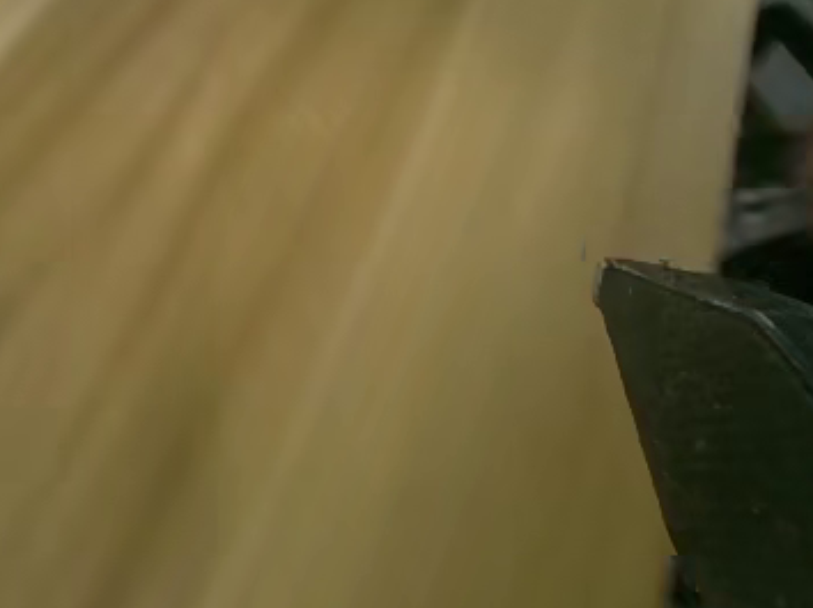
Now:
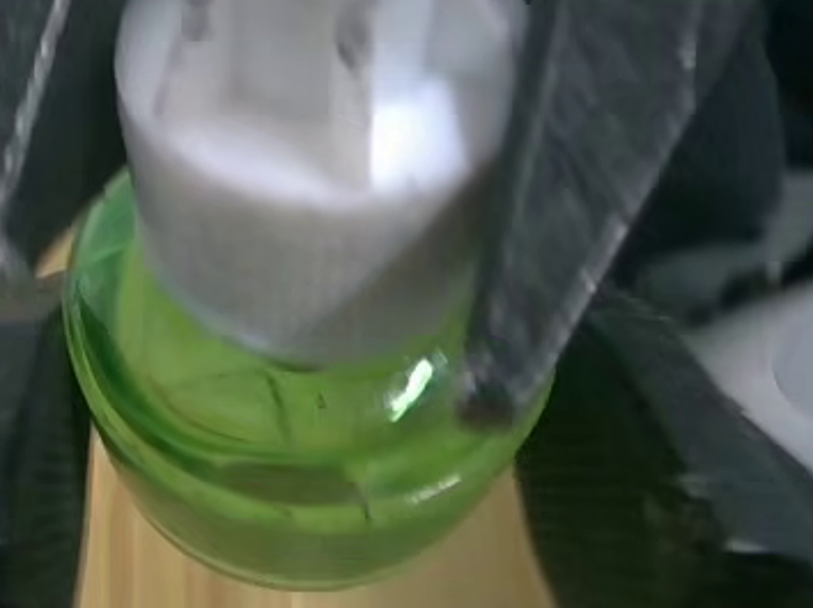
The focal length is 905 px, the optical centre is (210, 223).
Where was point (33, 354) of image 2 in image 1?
on the gripper
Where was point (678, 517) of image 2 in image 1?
on the gripper
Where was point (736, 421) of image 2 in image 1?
on the gripper
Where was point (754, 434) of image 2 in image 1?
on the gripper
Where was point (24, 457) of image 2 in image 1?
on the gripper
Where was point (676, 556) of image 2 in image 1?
on the gripper
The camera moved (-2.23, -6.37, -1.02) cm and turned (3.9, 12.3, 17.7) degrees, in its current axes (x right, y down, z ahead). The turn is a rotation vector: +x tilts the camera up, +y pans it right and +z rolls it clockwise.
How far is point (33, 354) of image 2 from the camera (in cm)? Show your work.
Match in image 1: it moves with the camera, so can't triangulate
Depth by eye: about 6.9 cm
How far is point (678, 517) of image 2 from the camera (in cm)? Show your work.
Match in image 1: it moves with the camera, so can't triangulate
Depth by eye: about 6.0 cm
